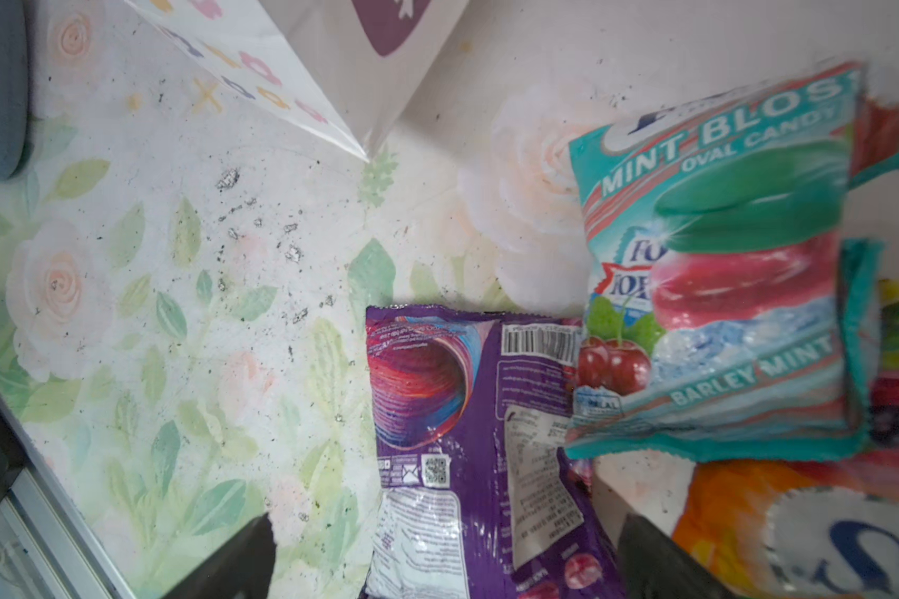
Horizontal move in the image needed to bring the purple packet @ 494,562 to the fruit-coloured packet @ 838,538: right.
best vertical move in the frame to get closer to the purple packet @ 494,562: down
